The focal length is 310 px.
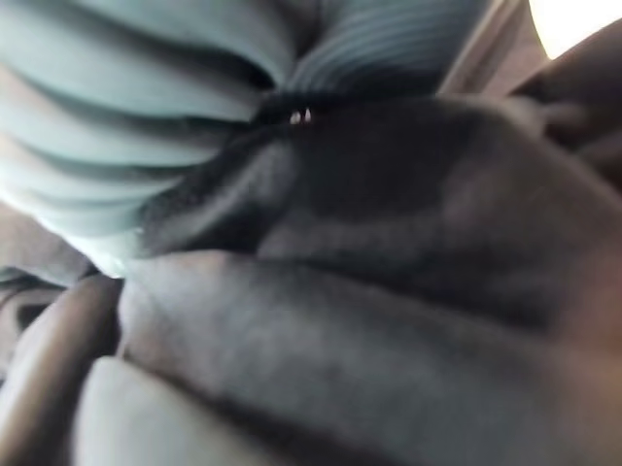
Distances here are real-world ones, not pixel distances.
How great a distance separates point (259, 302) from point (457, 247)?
0.050 metres

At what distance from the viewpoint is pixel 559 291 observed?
0.067 meters

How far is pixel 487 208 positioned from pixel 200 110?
0.241ft

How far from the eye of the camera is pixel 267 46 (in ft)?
0.208

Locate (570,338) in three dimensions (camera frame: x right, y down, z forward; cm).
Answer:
(5.5, 1.8, 6.2)

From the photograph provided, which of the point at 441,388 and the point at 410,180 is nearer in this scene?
the point at 441,388

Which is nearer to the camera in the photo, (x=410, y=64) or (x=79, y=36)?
(x=79, y=36)

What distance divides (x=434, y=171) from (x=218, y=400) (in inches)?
3.10

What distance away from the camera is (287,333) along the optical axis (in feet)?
0.232

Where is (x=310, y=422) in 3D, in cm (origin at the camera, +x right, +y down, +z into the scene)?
(0.3, 3.5, 6.1)

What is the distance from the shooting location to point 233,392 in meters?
0.068

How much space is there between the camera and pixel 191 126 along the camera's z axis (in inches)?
3.10

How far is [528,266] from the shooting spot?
0.233ft

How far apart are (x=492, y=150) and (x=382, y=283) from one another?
4.7 cm

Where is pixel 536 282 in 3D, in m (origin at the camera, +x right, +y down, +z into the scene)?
(0.054, 0.008, 0.069)

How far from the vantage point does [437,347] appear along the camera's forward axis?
0.207 ft

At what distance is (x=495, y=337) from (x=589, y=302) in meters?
0.022

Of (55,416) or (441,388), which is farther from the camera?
(55,416)

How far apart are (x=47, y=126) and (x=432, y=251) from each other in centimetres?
9.1

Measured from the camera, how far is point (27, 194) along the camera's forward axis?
3.21 inches

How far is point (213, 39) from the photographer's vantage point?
2.31 inches
